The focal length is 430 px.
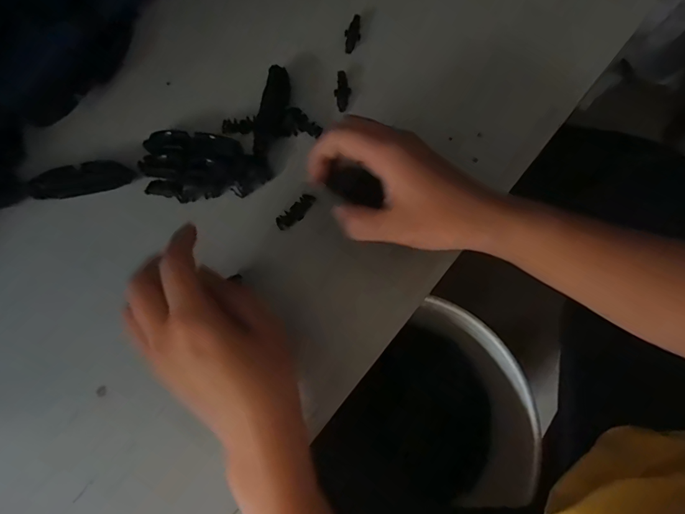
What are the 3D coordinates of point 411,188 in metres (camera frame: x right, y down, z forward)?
(0.041, -0.041, 0.259)

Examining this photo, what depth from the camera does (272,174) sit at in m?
0.350

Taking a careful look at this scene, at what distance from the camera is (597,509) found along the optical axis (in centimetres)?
35.9

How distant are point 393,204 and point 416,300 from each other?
106mm

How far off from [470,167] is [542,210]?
0.345 feet

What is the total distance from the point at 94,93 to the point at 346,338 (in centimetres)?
30.4

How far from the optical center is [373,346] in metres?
0.324

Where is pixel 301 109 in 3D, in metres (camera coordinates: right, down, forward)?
(-0.034, -0.124, 0.362)

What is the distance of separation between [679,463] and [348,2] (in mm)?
498

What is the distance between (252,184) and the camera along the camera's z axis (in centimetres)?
34.5

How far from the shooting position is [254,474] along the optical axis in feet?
0.757

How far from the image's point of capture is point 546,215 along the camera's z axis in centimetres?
26.0

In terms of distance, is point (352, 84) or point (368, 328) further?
point (352, 84)

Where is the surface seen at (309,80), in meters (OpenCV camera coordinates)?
(-0.028, -0.150, 0.366)

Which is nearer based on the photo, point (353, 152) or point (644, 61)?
point (353, 152)

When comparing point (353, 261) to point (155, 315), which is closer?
point (155, 315)

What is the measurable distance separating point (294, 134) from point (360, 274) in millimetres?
128

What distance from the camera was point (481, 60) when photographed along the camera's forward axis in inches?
14.99

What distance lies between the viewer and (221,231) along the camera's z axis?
32.9 cm

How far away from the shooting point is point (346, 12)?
0.389 m

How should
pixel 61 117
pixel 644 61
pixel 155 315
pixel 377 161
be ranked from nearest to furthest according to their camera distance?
pixel 155 315, pixel 377 161, pixel 61 117, pixel 644 61

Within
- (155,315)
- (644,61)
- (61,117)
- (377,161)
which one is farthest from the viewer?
(644,61)

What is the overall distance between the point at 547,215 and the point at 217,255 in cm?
22.7
